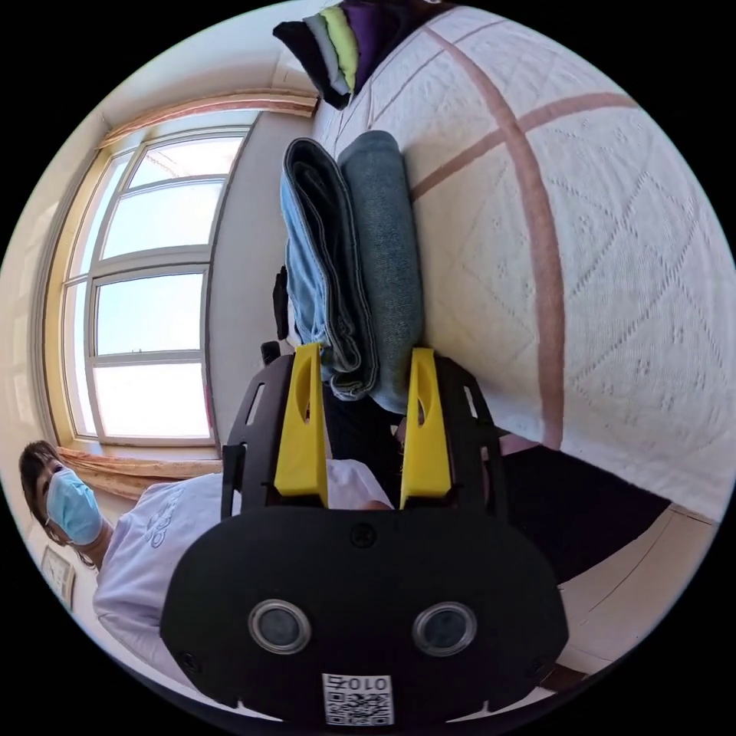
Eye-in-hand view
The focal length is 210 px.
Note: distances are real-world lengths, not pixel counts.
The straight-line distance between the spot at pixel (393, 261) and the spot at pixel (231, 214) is 143 cm.
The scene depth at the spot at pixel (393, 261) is 10 cm.
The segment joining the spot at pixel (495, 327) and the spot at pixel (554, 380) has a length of 3 cm.
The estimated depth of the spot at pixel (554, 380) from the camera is 6 cm.
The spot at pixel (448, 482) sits 6 cm from the camera.
